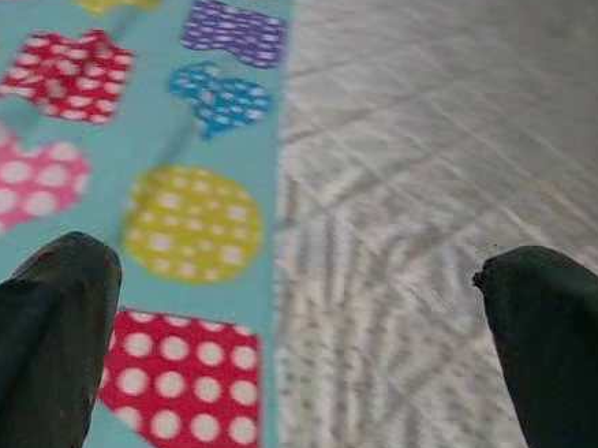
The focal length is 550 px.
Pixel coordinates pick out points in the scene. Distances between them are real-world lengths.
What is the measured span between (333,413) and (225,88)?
0.889 feet

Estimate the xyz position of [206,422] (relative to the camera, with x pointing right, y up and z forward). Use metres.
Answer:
(-0.045, -0.098, 0.266)

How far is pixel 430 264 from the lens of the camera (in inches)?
15.50

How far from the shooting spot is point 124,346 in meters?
0.278

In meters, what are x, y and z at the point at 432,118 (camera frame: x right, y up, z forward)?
(0.122, 0.096, 0.525)

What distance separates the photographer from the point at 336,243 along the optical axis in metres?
0.377

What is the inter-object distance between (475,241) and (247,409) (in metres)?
0.232

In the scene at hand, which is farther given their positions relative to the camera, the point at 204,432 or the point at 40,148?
the point at 40,148

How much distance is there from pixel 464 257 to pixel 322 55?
0.801ft

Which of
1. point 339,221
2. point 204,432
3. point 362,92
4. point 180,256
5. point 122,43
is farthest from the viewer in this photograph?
point 362,92

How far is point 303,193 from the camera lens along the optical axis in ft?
1.313

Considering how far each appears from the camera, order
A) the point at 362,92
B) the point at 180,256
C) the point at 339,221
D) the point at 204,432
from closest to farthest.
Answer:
1. the point at 204,432
2. the point at 180,256
3. the point at 339,221
4. the point at 362,92

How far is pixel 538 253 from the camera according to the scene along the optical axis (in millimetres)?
97

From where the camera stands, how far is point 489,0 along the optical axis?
774 millimetres

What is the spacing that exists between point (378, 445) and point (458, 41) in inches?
19.91

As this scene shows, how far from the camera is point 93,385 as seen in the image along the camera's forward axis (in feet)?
0.288

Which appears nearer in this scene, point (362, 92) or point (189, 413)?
point (189, 413)

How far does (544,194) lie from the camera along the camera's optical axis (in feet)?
1.637

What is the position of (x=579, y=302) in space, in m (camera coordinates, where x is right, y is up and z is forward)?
(0.038, -0.011, 0.077)

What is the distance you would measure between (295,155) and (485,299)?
32.6cm

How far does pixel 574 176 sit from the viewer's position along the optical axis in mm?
537

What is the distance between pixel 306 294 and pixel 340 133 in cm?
17.2

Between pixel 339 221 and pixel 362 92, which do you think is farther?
pixel 362 92
